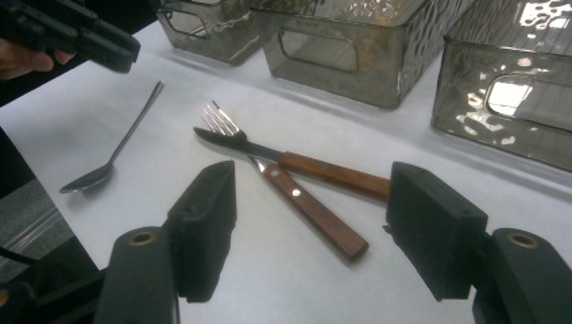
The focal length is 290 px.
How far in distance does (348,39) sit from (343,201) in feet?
0.414

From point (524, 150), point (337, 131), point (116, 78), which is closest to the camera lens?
point (524, 150)

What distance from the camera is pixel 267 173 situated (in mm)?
230

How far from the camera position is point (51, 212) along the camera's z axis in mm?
1164

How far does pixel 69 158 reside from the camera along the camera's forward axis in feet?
1.028

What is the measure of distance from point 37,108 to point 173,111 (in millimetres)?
228

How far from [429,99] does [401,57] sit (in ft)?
0.195

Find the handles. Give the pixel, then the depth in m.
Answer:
(313, 213), 0.197 m

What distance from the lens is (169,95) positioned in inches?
13.95

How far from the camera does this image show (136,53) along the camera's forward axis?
0.929 feet

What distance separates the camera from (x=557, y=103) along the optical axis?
0.166 meters

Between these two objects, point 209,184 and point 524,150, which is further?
point 524,150

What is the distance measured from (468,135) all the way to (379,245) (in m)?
0.109

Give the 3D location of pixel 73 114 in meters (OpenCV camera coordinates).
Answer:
(-0.272, -0.062, 0.373)

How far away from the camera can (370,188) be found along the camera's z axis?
0.201 m

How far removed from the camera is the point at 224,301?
7.14 inches

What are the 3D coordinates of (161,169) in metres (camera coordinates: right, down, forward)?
(-0.116, 0.007, 0.273)

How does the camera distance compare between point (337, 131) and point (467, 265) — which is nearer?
point (467, 265)
